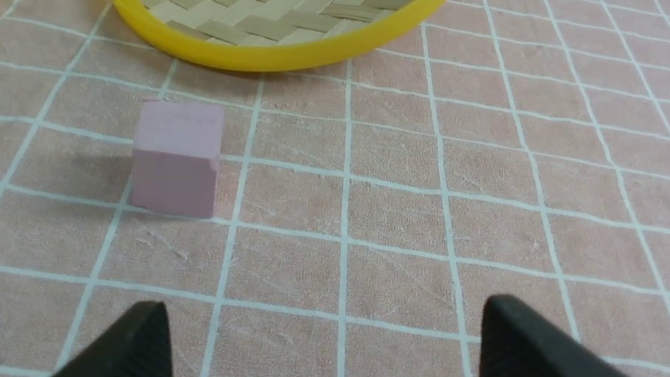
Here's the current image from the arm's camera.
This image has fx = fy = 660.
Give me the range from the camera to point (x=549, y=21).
47.0 cm.

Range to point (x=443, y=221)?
31.1 cm.

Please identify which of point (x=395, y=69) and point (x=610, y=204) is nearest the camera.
Point (x=610, y=204).

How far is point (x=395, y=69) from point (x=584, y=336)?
18.7 cm.

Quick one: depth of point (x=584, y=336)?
27.8 cm.

